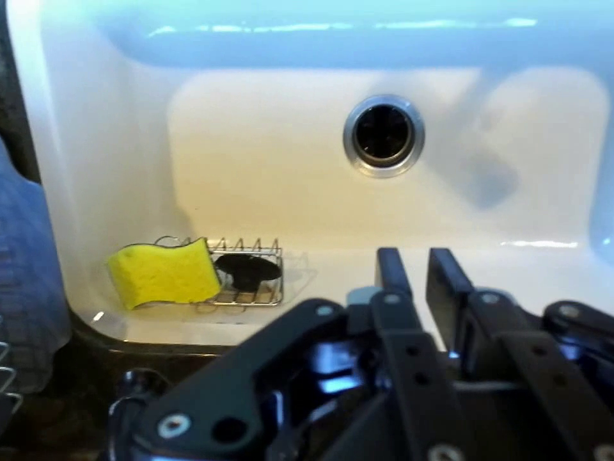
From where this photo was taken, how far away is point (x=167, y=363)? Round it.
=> 54 centimetres
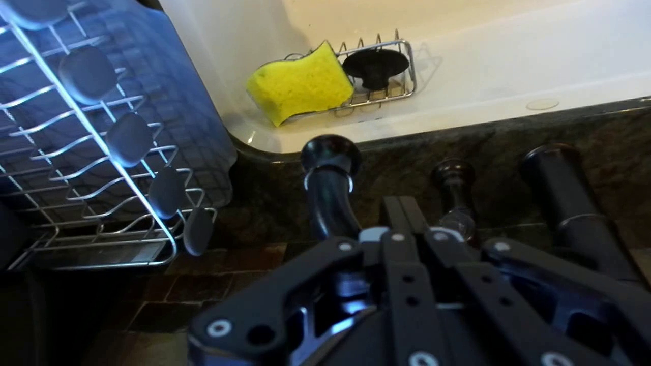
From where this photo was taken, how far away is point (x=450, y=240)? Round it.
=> 13 centimetres
